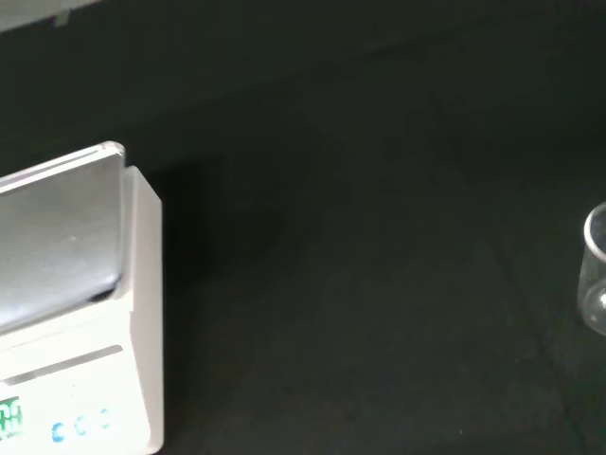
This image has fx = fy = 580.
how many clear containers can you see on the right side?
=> there's one, partly cut off by the edge of the photo.
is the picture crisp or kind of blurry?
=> a bit soft and blurry
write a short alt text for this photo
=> a white digital scale with a metal top and part of a clear glass container sit on a black surface.
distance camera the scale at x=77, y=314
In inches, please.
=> 15.5
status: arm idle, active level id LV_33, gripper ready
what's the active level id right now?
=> the active level id is LV_33.
